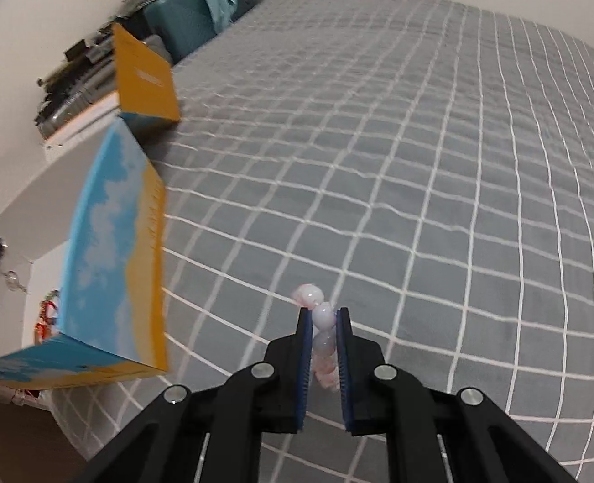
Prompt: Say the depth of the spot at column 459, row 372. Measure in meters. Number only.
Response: 0.161

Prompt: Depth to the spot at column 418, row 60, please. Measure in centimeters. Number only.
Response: 44.4

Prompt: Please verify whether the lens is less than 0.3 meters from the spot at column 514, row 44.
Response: no

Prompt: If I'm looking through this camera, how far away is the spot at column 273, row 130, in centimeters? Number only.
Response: 36.5

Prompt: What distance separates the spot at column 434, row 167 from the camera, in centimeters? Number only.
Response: 27.4

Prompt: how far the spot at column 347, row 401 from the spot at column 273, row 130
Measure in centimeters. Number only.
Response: 36.0

